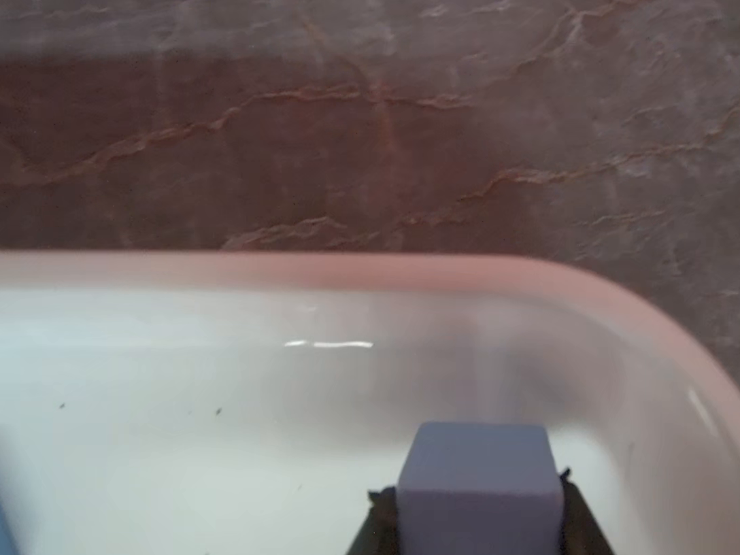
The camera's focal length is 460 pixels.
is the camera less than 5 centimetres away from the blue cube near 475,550 no
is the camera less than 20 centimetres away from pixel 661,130 yes
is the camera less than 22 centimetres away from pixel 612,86 yes
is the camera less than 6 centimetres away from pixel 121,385 no
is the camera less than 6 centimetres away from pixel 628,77 no
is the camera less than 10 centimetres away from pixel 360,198 no
